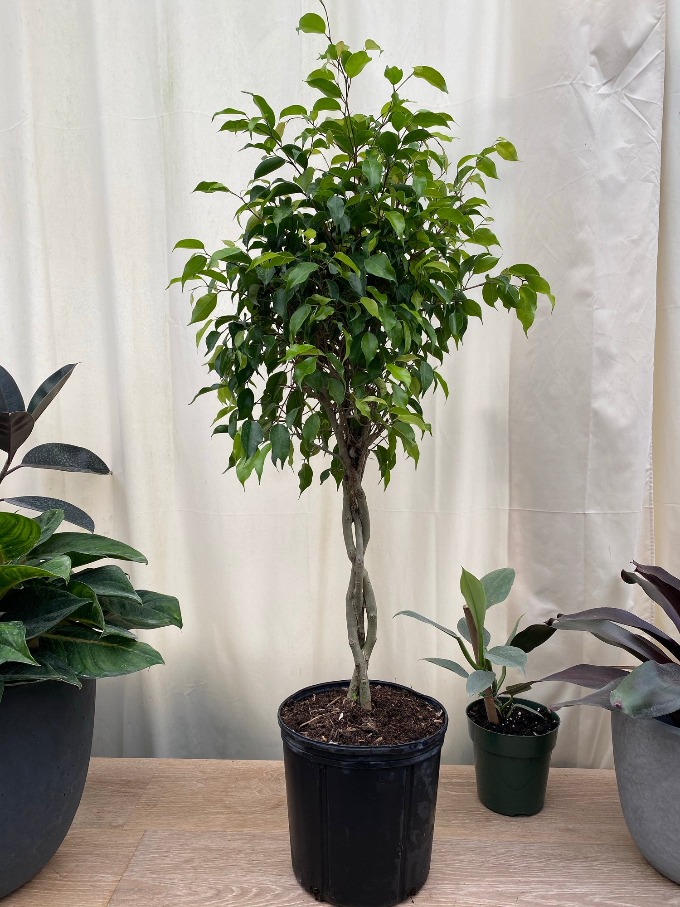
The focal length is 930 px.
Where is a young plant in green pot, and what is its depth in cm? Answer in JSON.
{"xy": [497, 708], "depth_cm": 160.6}
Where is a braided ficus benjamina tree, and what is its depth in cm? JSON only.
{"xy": [347, 290], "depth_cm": 130.1}
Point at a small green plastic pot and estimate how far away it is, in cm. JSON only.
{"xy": [512, 766], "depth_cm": 154.3}
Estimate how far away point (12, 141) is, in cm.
172.5
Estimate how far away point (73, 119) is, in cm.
173.3
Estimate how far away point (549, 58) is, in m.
1.62
